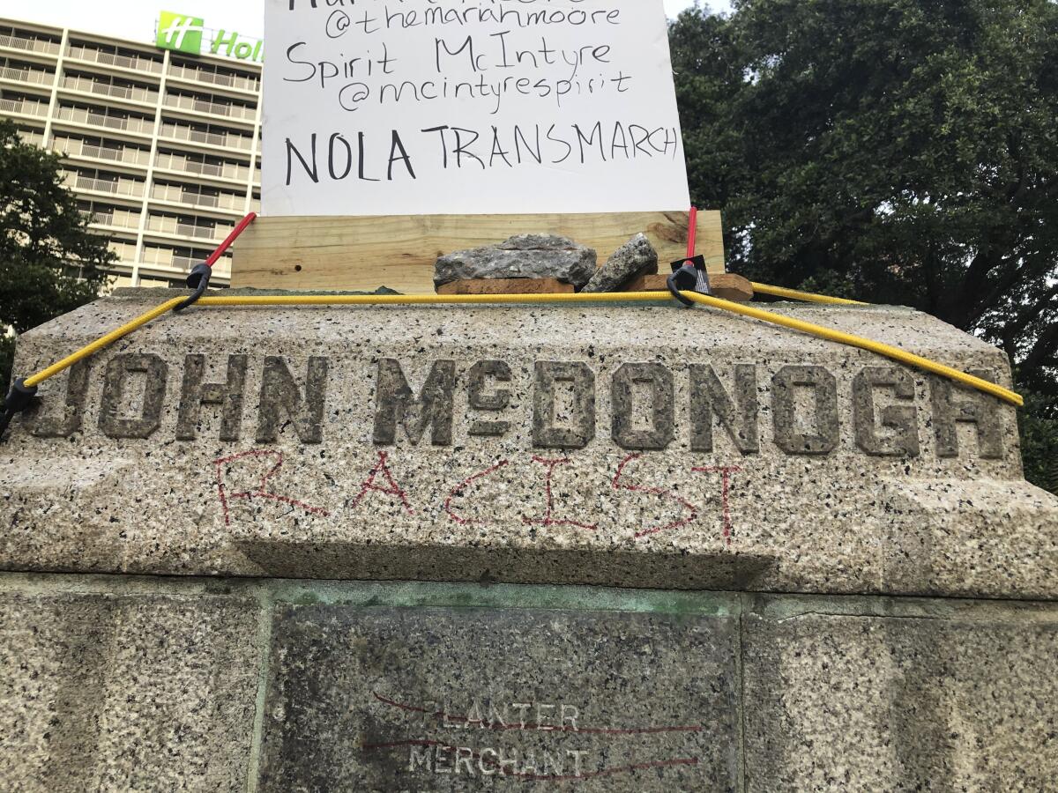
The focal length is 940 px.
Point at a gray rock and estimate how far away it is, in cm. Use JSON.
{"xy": [520, 261], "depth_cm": 121.5}
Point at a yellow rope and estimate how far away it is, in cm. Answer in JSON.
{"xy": [566, 300], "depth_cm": 114.0}
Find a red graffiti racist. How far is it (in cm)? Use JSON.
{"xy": [475, 479], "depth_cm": 103.1}
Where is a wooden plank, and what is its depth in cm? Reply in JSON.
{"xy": [435, 237], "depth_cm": 129.2}
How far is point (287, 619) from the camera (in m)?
1.037
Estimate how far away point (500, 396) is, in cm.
105.8
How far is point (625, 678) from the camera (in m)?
1.008
